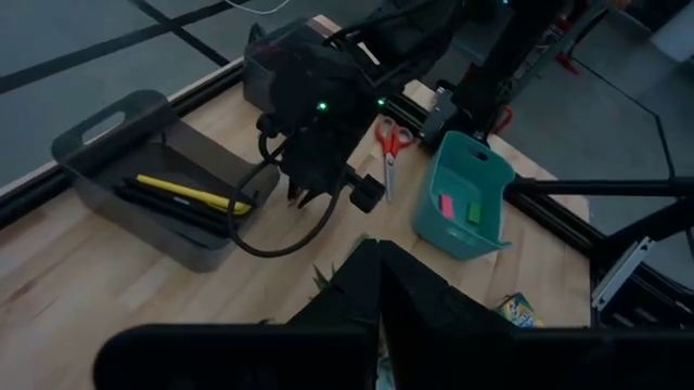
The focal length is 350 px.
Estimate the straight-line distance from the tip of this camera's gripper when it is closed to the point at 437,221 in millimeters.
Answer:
409

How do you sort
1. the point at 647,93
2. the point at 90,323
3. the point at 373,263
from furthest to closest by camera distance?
1. the point at 647,93
2. the point at 90,323
3. the point at 373,263

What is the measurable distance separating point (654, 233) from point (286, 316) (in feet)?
2.050

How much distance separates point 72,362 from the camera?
312mm

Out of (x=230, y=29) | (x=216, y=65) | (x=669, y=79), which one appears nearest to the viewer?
(x=216, y=65)

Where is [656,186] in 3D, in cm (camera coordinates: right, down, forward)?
(47.9, -1.8, 54.1)

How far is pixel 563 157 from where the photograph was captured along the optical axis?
8.680 feet

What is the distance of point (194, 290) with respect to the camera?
384 millimetres

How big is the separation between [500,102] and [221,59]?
5.642 feet

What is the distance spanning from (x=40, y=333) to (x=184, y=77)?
165.1 cm

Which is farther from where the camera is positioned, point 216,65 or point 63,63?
point 216,65

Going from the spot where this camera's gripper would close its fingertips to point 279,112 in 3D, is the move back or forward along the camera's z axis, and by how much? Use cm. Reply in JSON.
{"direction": "forward", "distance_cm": 23.4}

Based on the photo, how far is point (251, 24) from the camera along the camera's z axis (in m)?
2.172

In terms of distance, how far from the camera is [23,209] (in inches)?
14.09

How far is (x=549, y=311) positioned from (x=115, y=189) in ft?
2.143

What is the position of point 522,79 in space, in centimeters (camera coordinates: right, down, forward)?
(128.8, -88.5, 259.7)

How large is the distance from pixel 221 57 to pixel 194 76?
0.235m

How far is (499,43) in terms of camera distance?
0.511 m

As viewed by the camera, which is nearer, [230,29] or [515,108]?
[230,29]

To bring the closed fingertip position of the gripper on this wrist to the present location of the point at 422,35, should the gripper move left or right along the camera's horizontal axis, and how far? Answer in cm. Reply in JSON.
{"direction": "right", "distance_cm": 6.0}

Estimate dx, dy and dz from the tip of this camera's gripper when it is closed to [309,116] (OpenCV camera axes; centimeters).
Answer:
(-4.7, -9.5, 21.6)

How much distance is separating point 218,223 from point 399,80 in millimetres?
269

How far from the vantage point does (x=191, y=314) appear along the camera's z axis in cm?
37.0

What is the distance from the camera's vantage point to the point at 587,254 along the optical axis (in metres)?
0.688

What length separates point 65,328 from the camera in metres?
0.323

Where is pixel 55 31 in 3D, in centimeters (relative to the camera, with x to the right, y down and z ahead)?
(-132.1, -75.0, 156.5)
